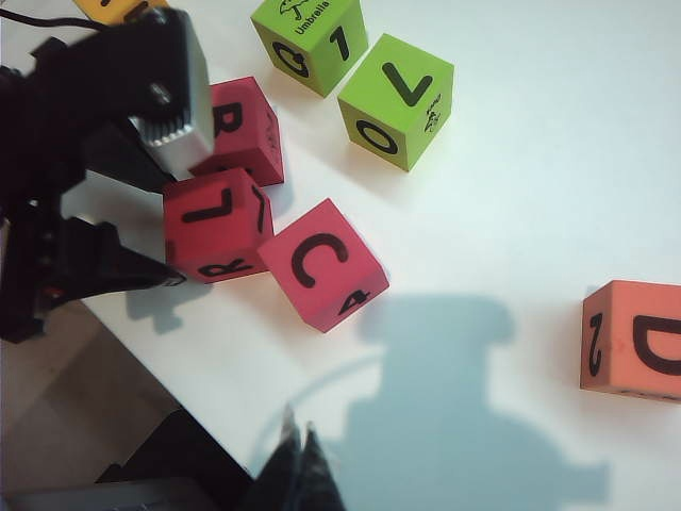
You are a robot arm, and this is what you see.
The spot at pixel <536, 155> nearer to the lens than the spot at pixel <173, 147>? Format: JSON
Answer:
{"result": false}
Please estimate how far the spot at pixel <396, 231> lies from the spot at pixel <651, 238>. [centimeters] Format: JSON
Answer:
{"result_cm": 14.7}
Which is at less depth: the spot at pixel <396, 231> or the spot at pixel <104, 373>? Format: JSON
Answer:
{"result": "spot at pixel <396, 231>"}
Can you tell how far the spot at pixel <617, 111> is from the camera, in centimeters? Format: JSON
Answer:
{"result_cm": 30.6}
